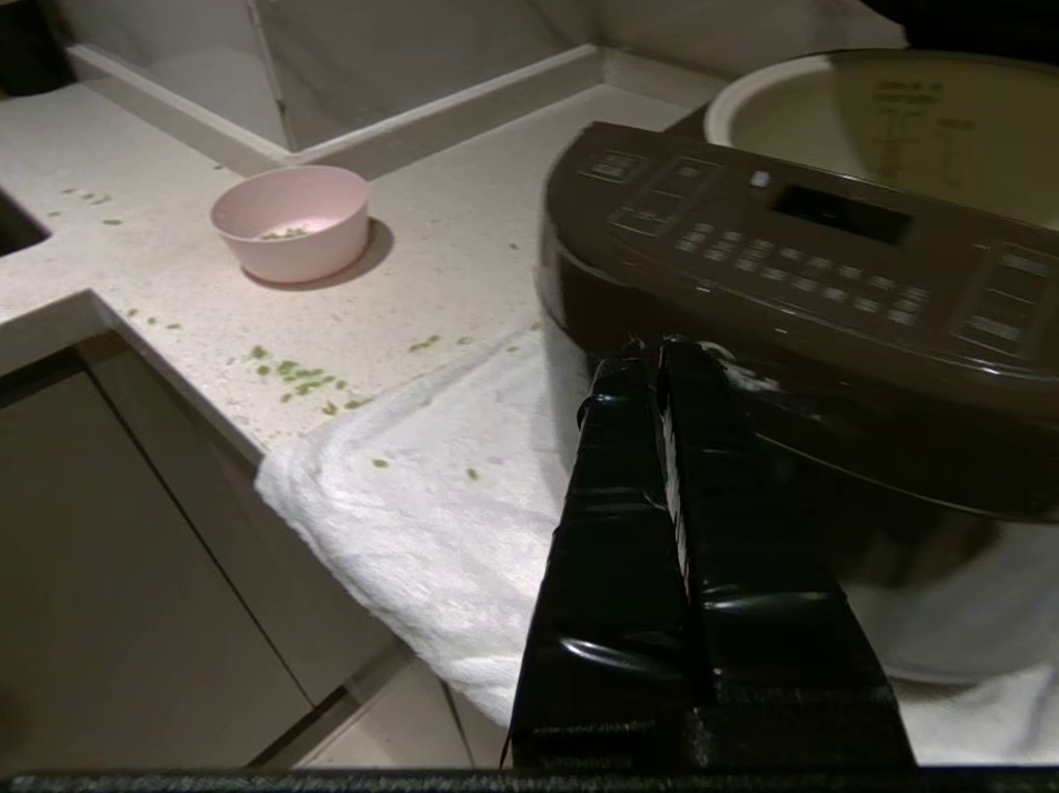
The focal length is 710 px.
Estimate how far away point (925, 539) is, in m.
0.21
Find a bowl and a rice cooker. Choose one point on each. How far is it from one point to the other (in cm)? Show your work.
Bowl: at (289, 217), depth ≈ 60.7 cm
Rice cooker: at (961, 239), depth ≈ 21.8 cm
Gap across the image ≈ 39.7 cm
Depth gap = 60.7 − 21.8 = 38.9 cm
Straight-line distance = √(gap across the image² + depth gap²) = √(39.7² + 38.9²) = 55.6 cm
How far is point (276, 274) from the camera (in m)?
0.54
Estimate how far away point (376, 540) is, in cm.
37.1
